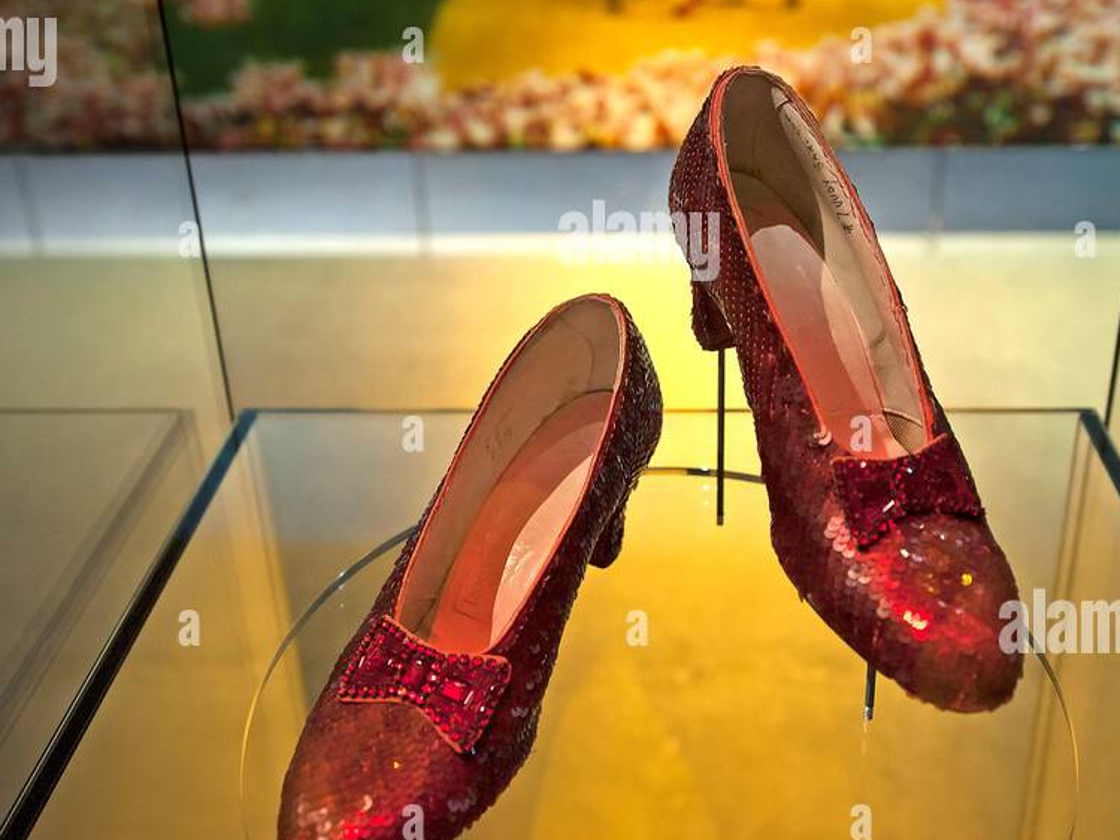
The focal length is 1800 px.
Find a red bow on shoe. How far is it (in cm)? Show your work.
Pixel: (426, 682)
Edge pixels: (351, 652), (495, 709)
Size in pixels = sqrt((495 - 351)^2 + (709 - 652)^2) = 155 px
Real size: about 5.2 cm
Depth = focal length * real size / size in pixels = 1800 * 5.2 / 155 = 60.4 cm
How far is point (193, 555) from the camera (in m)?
0.829
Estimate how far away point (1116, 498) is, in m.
0.852
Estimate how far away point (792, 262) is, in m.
0.776
